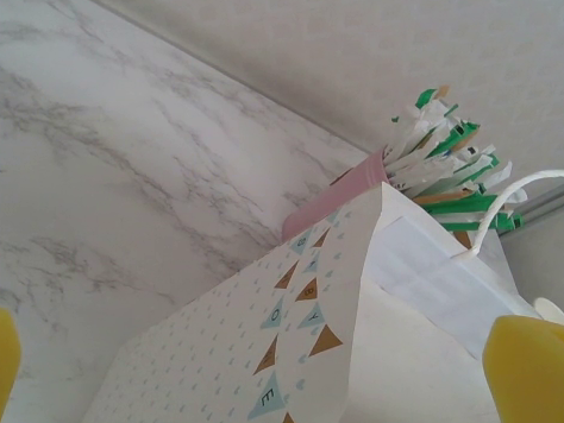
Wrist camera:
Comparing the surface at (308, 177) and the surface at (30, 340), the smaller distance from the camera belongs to the surface at (30, 340).
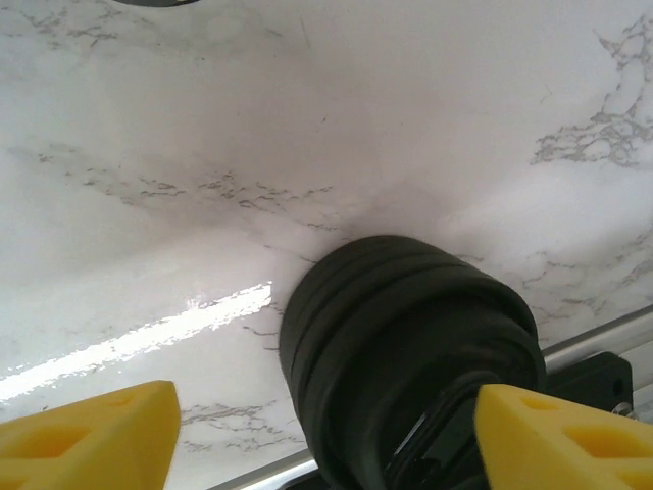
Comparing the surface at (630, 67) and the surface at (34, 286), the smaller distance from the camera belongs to the surface at (34, 286).
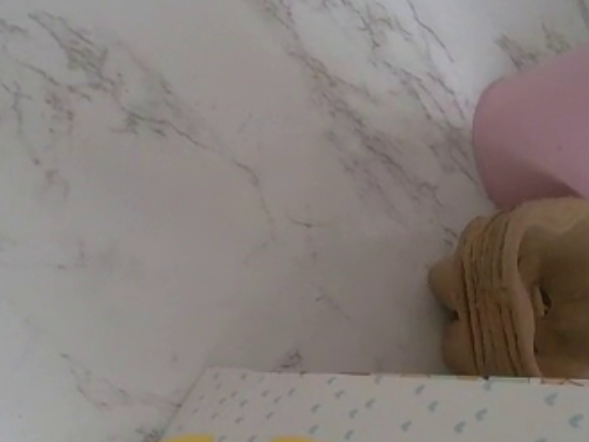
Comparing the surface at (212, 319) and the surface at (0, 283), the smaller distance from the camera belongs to the surface at (0, 283).
